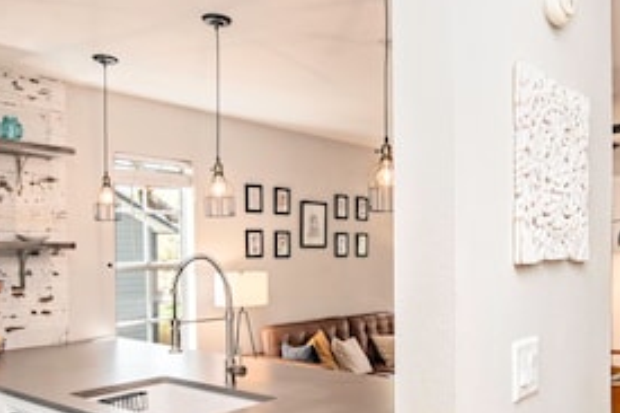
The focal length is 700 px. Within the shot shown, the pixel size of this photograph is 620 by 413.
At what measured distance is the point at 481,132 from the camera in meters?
1.37

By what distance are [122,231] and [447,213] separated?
389 cm

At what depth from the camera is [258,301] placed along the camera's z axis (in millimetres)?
4827

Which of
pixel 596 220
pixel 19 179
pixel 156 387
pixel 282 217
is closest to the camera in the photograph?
pixel 596 220

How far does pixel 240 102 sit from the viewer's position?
195 inches

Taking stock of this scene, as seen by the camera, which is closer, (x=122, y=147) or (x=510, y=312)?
(x=510, y=312)

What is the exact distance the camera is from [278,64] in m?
3.93

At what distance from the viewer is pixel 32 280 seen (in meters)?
4.23

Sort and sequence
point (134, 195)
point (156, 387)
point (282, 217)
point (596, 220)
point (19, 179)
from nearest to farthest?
1. point (596, 220)
2. point (156, 387)
3. point (19, 179)
4. point (134, 195)
5. point (282, 217)

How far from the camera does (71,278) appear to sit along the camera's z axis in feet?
14.5

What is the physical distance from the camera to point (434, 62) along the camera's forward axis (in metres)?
1.34

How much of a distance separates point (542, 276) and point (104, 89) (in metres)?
3.65

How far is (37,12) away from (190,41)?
0.67 m

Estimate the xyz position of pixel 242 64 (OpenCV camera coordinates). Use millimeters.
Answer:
(-346, -752, 3951)

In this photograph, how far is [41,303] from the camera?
425cm

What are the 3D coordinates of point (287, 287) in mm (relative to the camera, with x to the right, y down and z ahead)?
(-172, 698, 5949)

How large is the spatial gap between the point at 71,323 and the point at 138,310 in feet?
2.11

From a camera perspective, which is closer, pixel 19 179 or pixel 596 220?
pixel 596 220

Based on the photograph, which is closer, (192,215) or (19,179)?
(19,179)

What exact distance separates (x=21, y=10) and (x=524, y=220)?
2.55m

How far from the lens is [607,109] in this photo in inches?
78.0

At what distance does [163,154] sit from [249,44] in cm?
169

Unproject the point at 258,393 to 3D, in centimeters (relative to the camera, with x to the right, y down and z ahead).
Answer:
(-19, 73, 271)
